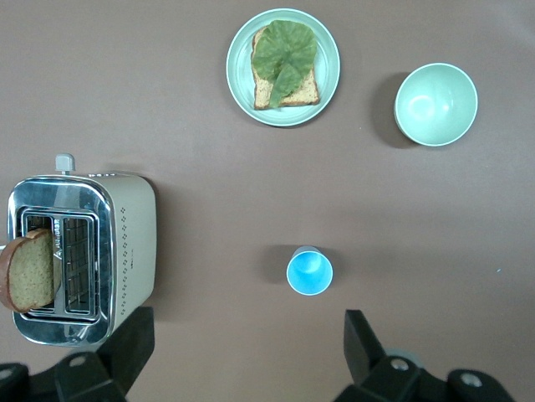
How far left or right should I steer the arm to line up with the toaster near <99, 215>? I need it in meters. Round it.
About 0.23 m left.

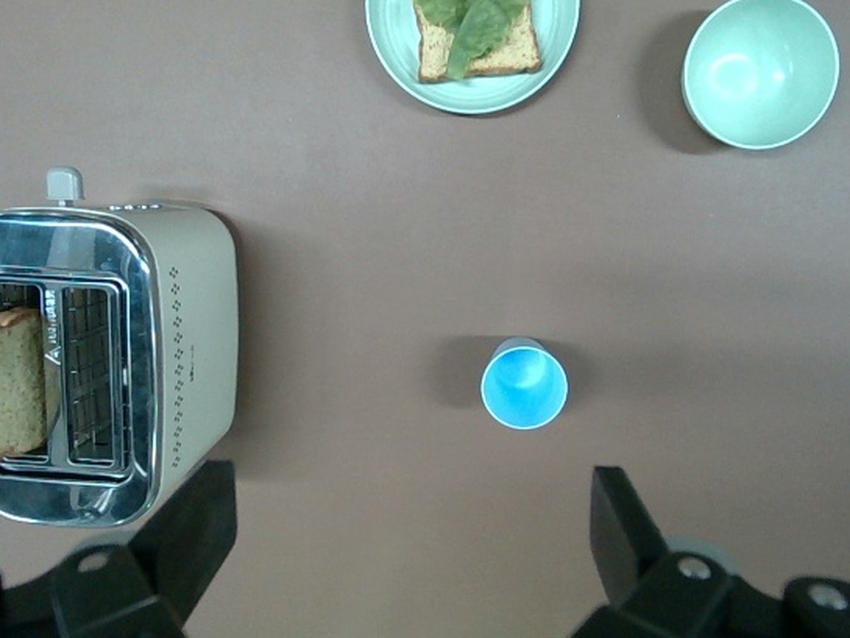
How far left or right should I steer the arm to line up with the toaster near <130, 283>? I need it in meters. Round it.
About 0.23 m left.

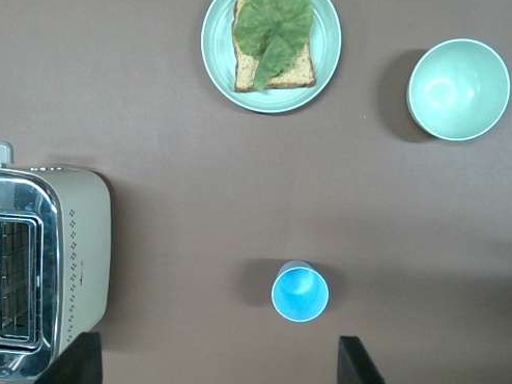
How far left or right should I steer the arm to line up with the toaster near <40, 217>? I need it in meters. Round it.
About 0.22 m left.

